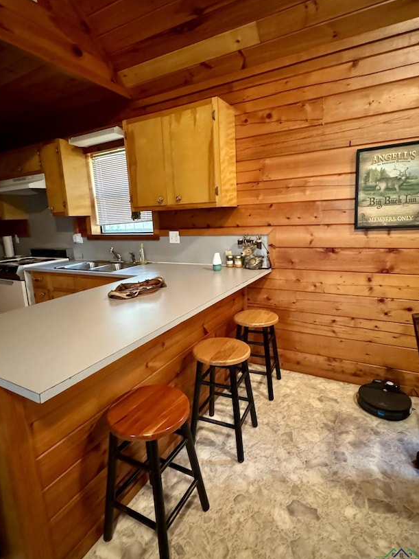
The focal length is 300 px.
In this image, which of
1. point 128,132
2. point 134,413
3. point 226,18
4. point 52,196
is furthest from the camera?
point 52,196

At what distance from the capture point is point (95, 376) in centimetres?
124

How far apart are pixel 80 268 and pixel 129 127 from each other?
154cm

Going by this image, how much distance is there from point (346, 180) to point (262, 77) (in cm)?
102

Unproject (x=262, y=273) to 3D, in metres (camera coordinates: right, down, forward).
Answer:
(0.41, -0.05, 2.36)

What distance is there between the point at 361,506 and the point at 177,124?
265 cm

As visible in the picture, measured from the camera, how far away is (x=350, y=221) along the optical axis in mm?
2193

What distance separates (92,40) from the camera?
2402 millimetres

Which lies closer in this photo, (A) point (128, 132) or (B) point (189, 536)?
(B) point (189, 536)

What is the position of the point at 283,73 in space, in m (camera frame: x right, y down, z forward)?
(0.55, -1.53, 2.22)

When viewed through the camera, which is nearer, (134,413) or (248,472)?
(134,413)

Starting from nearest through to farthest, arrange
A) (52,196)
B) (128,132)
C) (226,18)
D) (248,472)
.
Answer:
(248,472) < (226,18) < (128,132) < (52,196)

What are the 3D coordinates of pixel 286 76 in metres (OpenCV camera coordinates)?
(0.57, -1.50, 2.21)

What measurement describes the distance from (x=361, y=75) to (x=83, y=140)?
2.45 meters

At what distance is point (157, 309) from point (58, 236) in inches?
115

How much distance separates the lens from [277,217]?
2456 mm

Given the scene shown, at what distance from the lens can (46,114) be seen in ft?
10.9

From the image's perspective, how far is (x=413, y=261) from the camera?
205 cm

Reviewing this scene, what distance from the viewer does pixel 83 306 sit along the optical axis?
1.58 m

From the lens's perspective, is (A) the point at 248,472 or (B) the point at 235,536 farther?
(A) the point at 248,472

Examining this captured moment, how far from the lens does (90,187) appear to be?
135 inches

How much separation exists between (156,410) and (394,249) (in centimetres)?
189

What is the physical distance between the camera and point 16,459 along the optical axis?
99cm
